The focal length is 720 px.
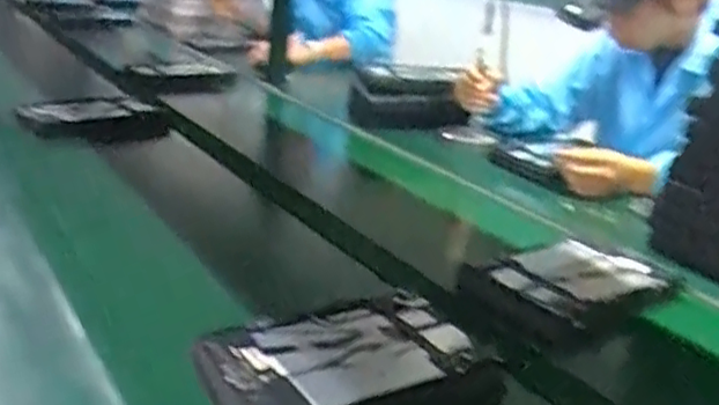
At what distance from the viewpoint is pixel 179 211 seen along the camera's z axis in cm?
127.1

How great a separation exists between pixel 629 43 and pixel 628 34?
2.0 cm

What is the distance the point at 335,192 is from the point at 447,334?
1.049 metres

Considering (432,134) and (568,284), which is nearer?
(568,284)

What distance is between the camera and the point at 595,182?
1.145m

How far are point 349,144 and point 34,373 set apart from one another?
1.060 m

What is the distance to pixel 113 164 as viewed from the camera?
1.207 m

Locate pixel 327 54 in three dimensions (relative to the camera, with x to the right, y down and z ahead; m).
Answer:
(-0.083, -0.385, 1.883)

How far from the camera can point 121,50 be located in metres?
2.357

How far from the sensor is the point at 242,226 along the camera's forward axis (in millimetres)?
1302

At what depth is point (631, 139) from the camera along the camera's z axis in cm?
141.6

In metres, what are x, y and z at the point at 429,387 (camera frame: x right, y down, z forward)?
(0.059, 0.157, 0.613)

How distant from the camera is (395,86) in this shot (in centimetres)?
144.5

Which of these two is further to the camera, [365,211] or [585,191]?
[365,211]

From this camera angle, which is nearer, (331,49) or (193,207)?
(193,207)

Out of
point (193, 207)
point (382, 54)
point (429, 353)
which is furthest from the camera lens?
point (382, 54)

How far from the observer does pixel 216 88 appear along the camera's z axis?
1.748 m

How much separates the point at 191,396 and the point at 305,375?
0.309ft

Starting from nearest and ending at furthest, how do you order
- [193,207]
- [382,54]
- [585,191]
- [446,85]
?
[585,191] → [193,207] → [446,85] → [382,54]

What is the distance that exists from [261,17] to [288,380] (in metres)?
1.528

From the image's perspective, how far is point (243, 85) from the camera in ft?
5.731

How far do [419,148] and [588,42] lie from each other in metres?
0.482

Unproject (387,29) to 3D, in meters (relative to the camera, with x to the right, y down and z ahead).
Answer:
(0.086, -0.525, 2.190)
